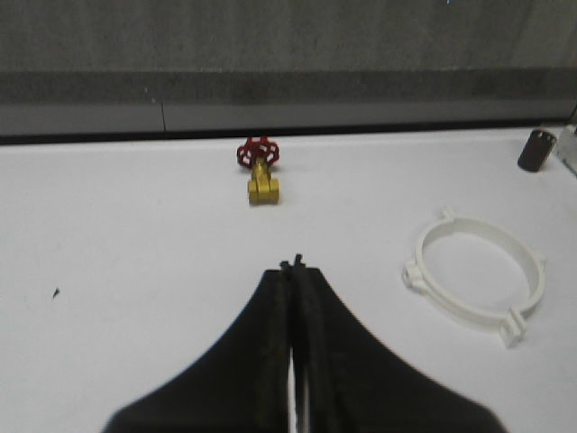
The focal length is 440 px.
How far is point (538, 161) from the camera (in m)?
0.567
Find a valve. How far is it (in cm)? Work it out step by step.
Pixel: (257, 155)
Edges: (258, 138), (258, 203)
Size in the image = 203 - 138 = 65 px
Actual size ≈ 7.7 cm
Distance from the camera = focal length * actual size / size in the image = 440 * 7.7 / 65 = 52.1 cm
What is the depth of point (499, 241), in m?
0.478
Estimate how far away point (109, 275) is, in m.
0.417
